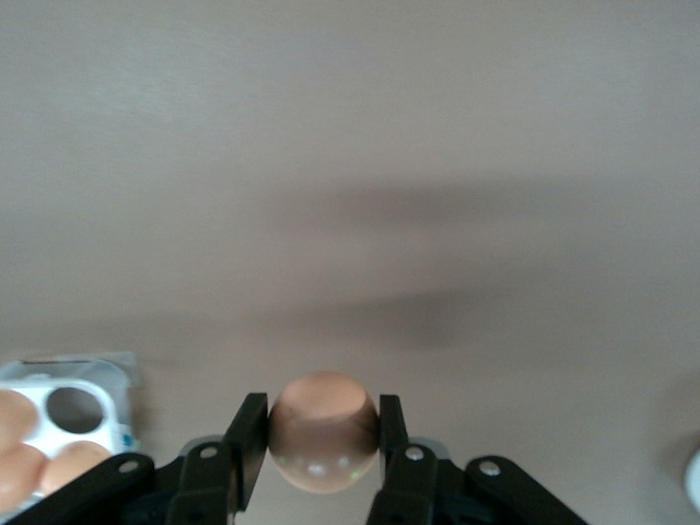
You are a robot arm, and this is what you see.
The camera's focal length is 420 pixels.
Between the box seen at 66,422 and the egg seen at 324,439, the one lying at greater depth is the box.
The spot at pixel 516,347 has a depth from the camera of 13 inches.
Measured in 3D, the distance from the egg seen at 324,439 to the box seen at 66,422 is 10 inches.
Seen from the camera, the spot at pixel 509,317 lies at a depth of 13 inches.
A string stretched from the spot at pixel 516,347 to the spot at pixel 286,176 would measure 9 inches.
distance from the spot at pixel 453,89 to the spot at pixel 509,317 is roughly 7 inches
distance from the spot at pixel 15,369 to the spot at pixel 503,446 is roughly 16 inches
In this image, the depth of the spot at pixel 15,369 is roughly 12 inches.
